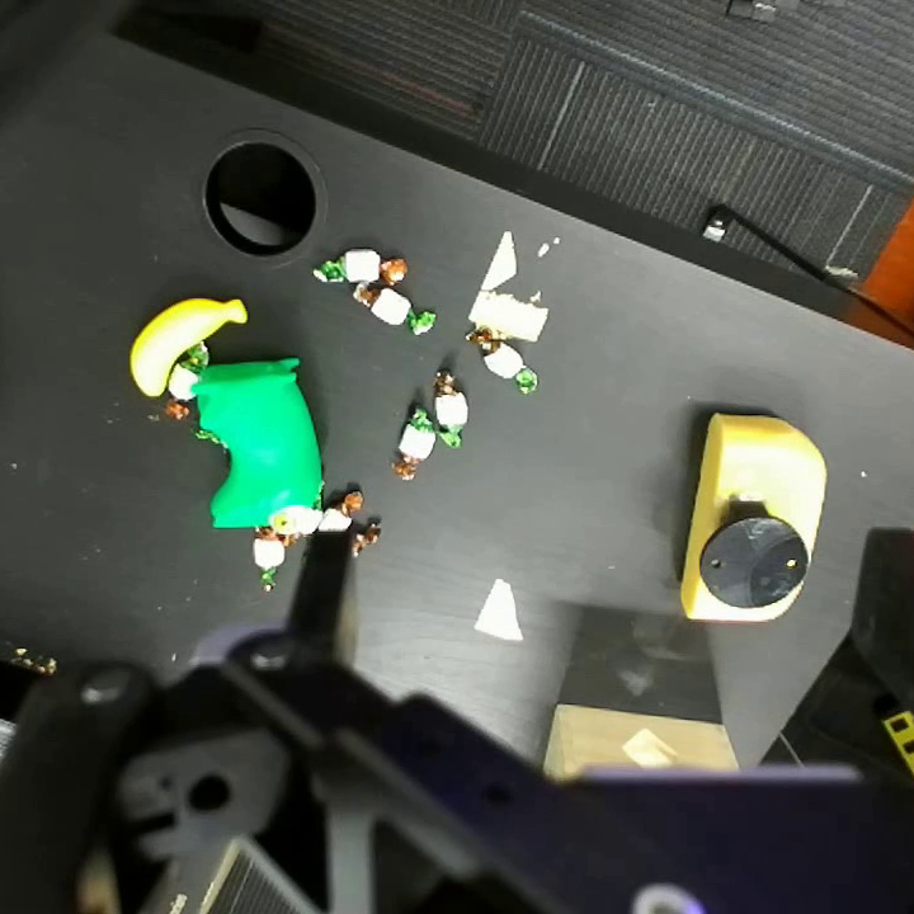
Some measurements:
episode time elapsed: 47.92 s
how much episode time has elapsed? 47.92 s
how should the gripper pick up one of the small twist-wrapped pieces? gently pinch its white middle
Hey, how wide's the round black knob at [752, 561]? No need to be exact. 3 inches
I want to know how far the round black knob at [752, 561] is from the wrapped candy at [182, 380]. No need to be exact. 16 inches
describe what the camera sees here A gripper over a dark desk holding a toy banana, a soft-looking green object, scattered wrapped candies, pale scraps and a yellow block-like item with a round black part.
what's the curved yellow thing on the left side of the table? a toy banana
